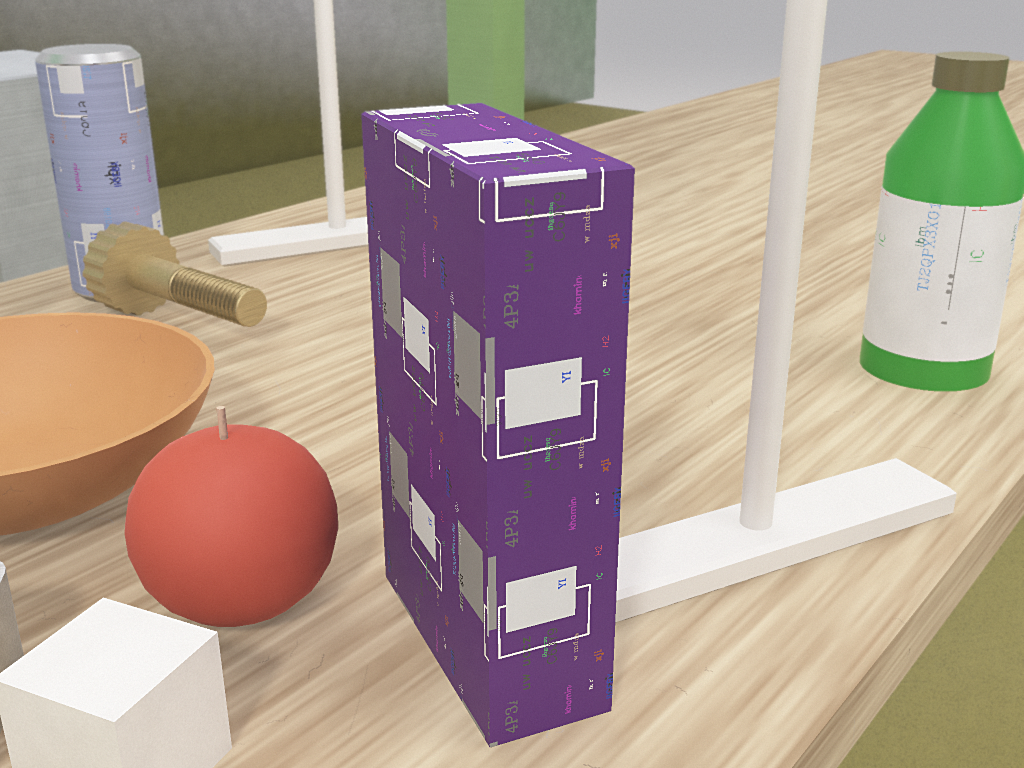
Between the can at (97,144) and the point at (226,662), the lens is nearest to the point at (226,662).
Between the point at (159,266) and the bottle at (946,233), the lens is nearest to the bottle at (946,233).
Between the bolt at (147,273) and the box at (501,402), the lens is nearest to the box.
